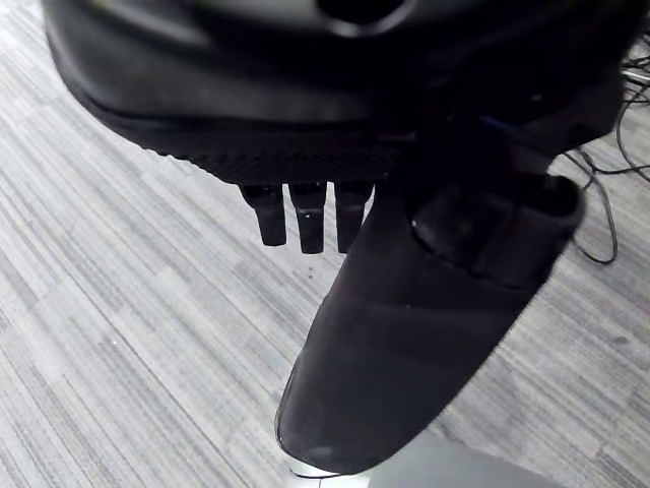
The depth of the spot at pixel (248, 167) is 6.4 cm.
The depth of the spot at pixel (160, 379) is 59.7 cm.
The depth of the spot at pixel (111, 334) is 63.3 cm.
